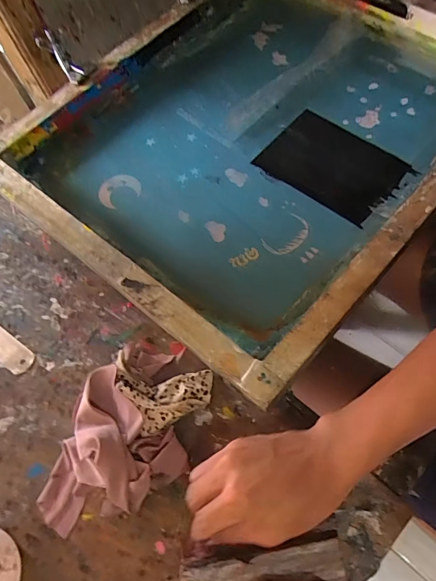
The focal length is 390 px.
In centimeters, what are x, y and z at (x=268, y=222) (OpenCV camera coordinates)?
(6.0, -7.3, 44.6)

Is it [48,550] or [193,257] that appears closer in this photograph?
[48,550]

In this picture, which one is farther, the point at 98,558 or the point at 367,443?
the point at 98,558

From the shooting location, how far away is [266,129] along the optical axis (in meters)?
0.518

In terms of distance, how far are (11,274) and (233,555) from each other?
1.220 ft

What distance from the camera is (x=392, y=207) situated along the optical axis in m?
0.428

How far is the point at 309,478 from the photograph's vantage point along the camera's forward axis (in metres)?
0.245

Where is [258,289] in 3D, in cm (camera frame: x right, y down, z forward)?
(4.4, 0.1, 40.6)

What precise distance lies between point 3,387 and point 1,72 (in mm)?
532

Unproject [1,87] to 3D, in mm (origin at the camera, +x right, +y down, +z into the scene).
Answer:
(-339, -316, 703)

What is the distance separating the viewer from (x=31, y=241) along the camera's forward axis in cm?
47.7

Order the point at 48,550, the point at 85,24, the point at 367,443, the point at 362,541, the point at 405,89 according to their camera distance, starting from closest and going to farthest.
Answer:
the point at 367,443 < the point at 362,541 < the point at 48,550 < the point at 405,89 < the point at 85,24

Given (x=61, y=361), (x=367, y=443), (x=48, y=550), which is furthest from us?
(x=61, y=361)

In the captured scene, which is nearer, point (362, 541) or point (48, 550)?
point (362, 541)

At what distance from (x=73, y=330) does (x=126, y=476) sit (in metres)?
0.168

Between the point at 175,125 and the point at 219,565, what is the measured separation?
49.6 centimetres

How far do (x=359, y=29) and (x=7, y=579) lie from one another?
746mm

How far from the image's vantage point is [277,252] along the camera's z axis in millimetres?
425

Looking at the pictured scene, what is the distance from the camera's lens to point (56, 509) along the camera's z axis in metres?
0.328

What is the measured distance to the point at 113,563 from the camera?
303 mm

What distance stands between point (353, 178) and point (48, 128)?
0.372 metres

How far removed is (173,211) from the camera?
0.469 m

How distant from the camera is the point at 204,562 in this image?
27.5 cm
